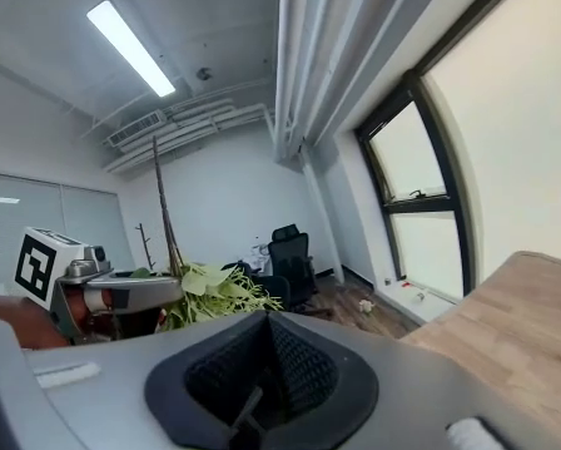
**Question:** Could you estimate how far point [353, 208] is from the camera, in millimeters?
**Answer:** 1976mm

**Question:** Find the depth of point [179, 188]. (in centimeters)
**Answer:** 287.4cm

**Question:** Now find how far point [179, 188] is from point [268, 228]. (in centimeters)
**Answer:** 163.8cm

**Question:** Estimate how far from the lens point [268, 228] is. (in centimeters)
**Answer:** 291.4cm

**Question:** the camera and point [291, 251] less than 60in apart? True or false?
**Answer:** false

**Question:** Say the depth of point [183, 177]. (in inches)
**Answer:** 113.2in

